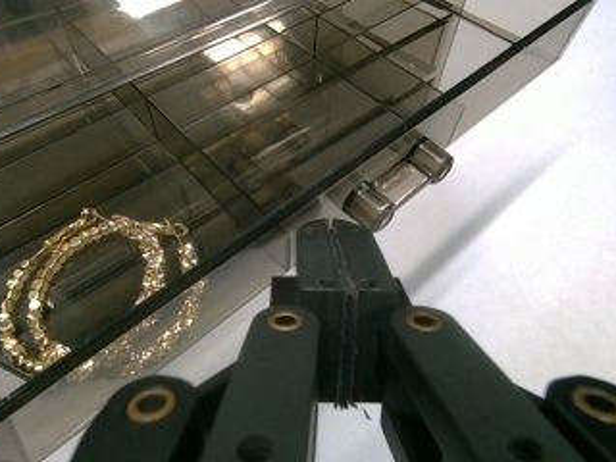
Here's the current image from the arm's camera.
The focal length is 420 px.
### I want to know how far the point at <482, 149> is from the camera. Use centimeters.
I'd estimate 24.5 centimeters.

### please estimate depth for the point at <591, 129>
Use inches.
I'd estimate 10.2 inches.

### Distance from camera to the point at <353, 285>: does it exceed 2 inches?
Yep

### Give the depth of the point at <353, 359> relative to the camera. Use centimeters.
The point at <353, 359> sits about 8.1 centimeters away.

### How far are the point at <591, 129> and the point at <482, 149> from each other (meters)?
roughly 0.073 meters

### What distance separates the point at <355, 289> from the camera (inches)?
Depth: 3.1 inches.

